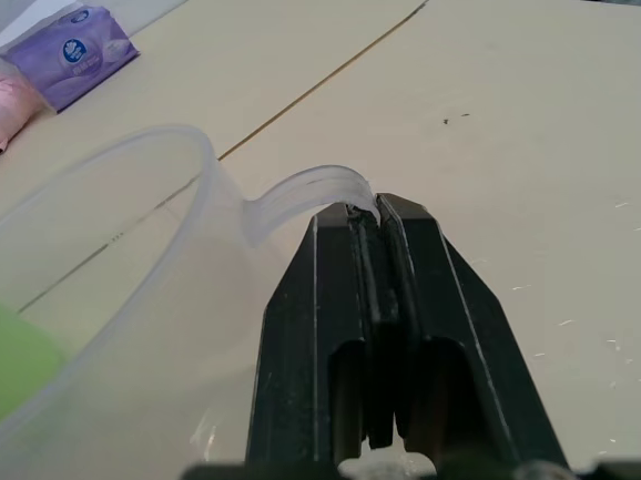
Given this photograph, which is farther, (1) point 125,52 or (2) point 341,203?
(1) point 125,52

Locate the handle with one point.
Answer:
(308,192)

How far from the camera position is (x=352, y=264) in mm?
68

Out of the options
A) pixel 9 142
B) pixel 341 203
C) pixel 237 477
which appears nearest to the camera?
pixel 237 477

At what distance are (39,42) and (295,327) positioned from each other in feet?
1.892

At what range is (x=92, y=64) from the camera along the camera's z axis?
20.73 inches

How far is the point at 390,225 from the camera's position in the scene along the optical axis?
7.5cm

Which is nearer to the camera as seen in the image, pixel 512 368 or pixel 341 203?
pixel 512 368

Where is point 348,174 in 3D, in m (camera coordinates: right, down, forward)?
(0.006, -0.015, 0.097)

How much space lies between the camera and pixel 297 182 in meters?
0.103

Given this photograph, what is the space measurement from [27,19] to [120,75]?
0.352 ft

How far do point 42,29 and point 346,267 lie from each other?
0.580 meters

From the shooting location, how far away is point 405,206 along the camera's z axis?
0.260 ft

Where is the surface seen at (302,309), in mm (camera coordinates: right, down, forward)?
(-3, 10, 64)

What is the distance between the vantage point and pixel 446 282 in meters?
0.065

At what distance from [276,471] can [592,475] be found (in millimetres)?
39

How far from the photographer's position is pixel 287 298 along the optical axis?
0.214 ft

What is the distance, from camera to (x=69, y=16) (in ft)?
1.615
